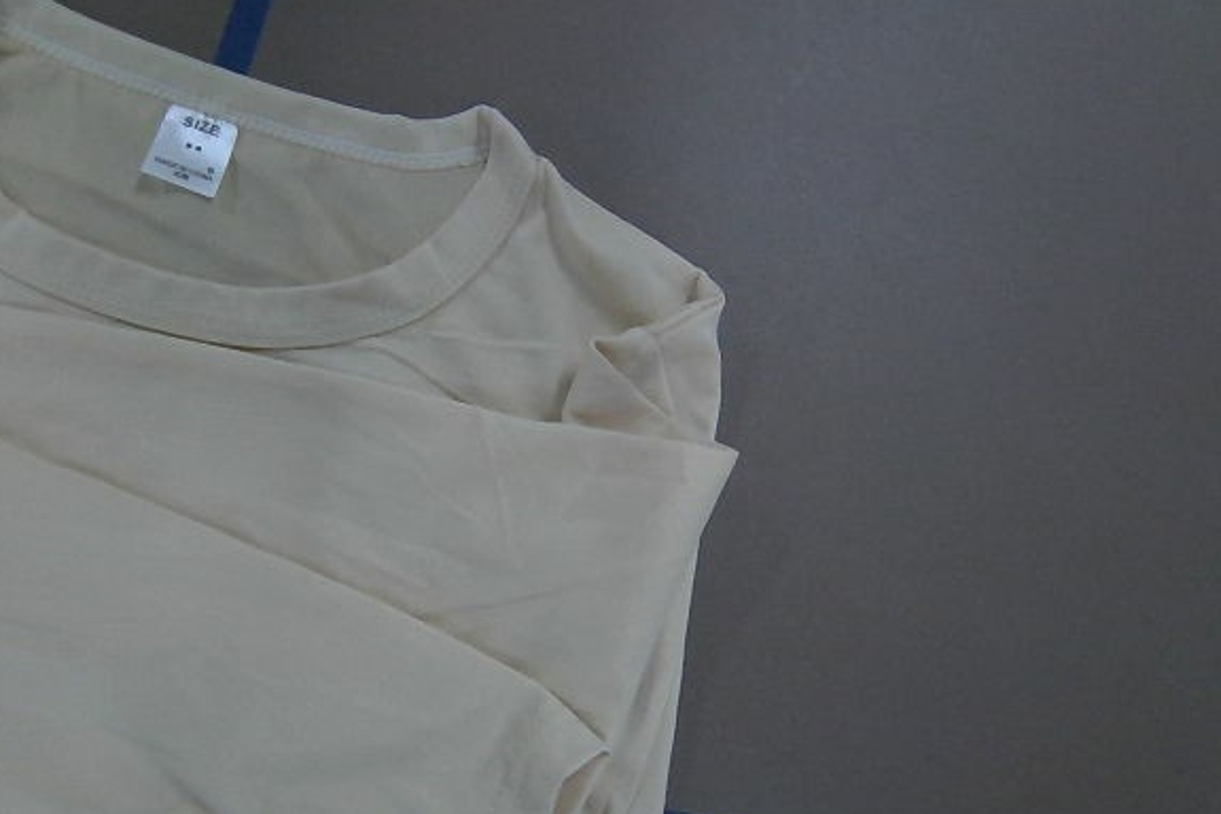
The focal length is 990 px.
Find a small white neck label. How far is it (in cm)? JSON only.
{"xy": [191, 145], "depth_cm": 29.6}
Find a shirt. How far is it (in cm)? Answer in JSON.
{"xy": [352, 467], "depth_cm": 29.7}
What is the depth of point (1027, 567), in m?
0.338
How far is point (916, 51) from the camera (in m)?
0.349
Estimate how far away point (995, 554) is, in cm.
33.7
